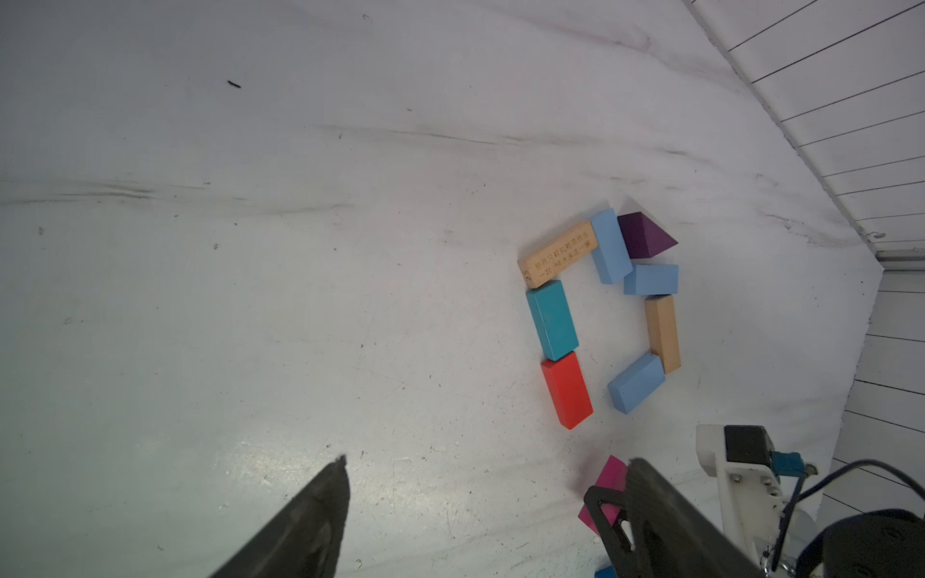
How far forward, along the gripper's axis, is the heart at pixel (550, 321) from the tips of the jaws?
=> Approximately 8.6in.
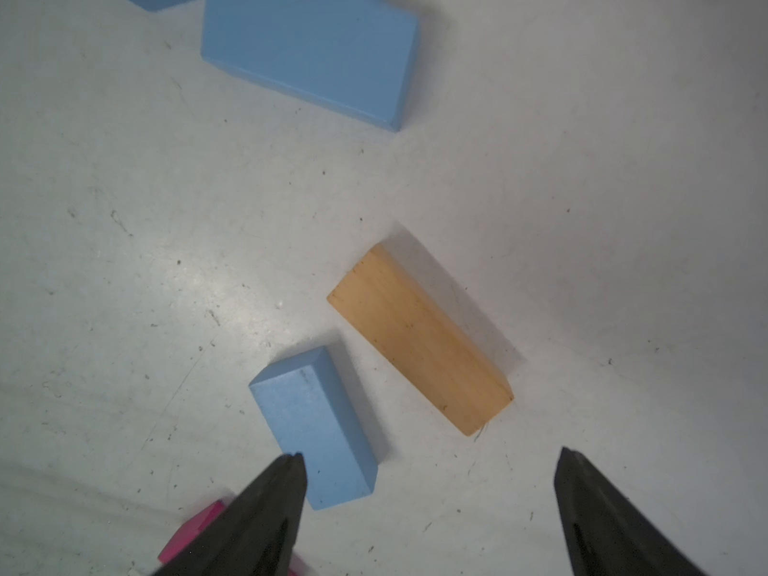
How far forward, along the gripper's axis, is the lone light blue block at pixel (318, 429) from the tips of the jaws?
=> Approximately 1.1in.
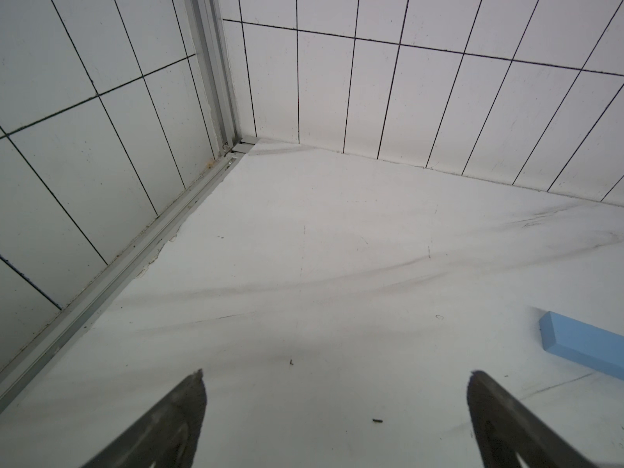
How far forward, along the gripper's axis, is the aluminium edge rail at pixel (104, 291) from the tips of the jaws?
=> Approximately 5.8in.
